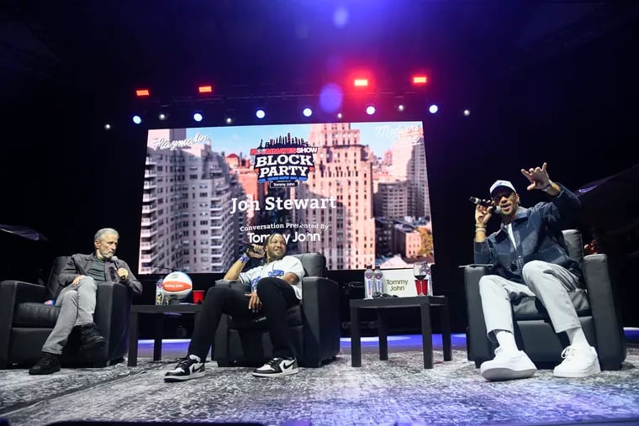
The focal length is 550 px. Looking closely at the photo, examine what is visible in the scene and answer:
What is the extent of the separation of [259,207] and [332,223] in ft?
2.82

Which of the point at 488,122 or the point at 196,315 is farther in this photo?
the point at 488,122

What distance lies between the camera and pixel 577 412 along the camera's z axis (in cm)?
166

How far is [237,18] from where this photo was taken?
610 cm

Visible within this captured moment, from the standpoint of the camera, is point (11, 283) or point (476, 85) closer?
point (11, 283)

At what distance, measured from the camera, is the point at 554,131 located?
20.8 ft

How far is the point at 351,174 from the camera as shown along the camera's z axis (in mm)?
6332

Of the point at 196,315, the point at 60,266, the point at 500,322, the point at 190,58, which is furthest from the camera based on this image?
the point at 190,58

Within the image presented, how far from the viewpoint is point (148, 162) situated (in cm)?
633

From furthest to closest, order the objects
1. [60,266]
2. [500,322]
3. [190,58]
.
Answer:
[190,58] > [60,266] > [500,322]

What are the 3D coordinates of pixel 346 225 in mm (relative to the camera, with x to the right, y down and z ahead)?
(311, 144, 6211)

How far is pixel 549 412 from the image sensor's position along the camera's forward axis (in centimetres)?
168

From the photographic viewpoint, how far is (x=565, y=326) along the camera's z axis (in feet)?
8.46

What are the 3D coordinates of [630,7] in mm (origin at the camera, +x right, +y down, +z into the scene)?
(3169, -2101, 5566)

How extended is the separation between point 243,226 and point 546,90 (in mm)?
3882

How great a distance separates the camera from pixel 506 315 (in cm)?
264

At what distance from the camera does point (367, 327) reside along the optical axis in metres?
6.21

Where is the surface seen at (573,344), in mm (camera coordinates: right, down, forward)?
(1191, 614, 2555)

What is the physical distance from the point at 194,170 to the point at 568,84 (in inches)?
175

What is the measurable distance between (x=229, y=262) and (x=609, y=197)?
450cm

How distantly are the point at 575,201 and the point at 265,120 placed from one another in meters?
4.27

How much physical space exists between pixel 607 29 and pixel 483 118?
155cm
